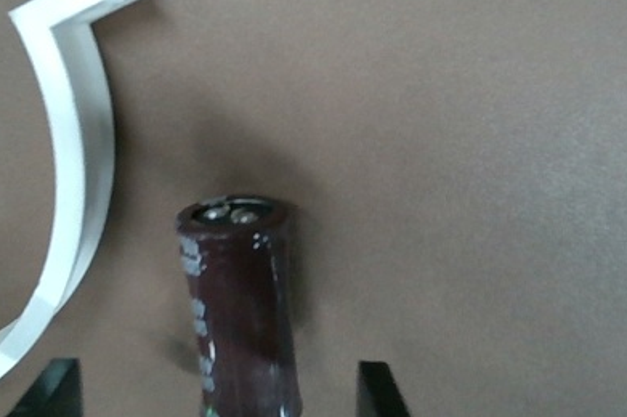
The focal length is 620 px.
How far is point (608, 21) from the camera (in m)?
0.155
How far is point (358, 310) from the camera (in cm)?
18.1
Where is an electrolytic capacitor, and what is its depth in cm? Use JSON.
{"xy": [241, 319], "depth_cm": 15.2}
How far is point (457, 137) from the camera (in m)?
0.166
